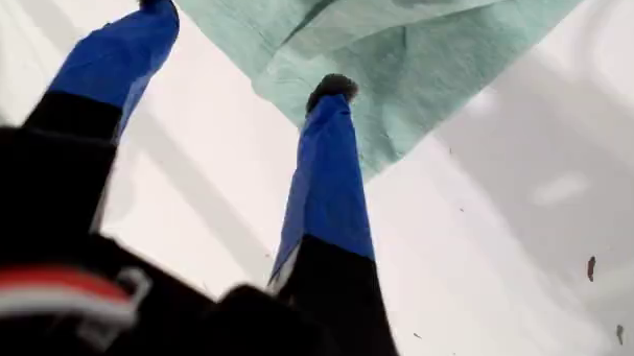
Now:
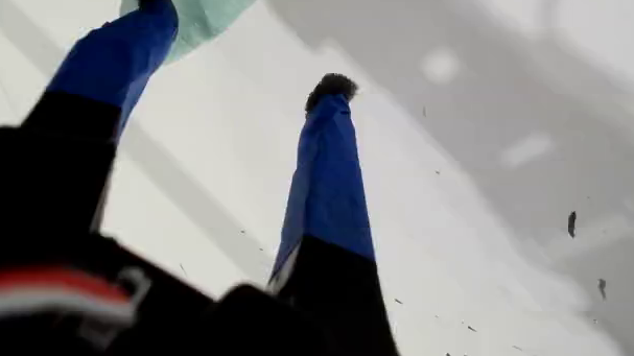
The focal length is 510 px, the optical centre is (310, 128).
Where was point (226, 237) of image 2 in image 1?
[248, 257]
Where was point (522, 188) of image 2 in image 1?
[551, 228]
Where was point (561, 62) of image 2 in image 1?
[597, 106]
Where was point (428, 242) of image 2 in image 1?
[452, 276]
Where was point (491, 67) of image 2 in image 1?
[527, 106]
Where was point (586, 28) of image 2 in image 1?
[623, 75]
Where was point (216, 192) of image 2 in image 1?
[244, 211]
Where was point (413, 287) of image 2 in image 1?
[433, 321]
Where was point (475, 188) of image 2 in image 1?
[504, 224]
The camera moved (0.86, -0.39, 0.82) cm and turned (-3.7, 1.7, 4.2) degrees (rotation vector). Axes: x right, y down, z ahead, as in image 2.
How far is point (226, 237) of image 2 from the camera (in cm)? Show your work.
In image 1: (248, 257)
Lens distortion: small
With the camera's turn undone = (248, 257) rotated by (3.7, -1.7, -4.2) degrees = (242, 228)
Parallax in x = 242 − 226 = 16 px
Pixels from centre = 242 − 310 = -68 px
Depth = (focal length × move right − pixels from centre × move ahead) ÷ parallax = (510 × 0.86 − (-68) × 0.82) ÷ 16 = (438.6 − (-55.76)) ÷ 16 = 494.36 ÷ 16 = 30.9 cm
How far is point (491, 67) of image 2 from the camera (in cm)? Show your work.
In image 1: (527, 106)
Lens distortion: small
With the camera's turn undone = (527, 106) rotated by (3.7, -1.7, -4.2) degrees = (507, 58)
Parallax in x = 507 − 491 = 16 px
Pixels from centre = 507 − 310 = 197 px
Depth = (focal length × move right − pixels from centre × move ahead) ÷ parallax = (510 × 0.86 − 197 × 0.82) ÷ 16 = (438.6 − 161.54) ÷ 16 = 277.06 ÷ 16 = 17.3 cm
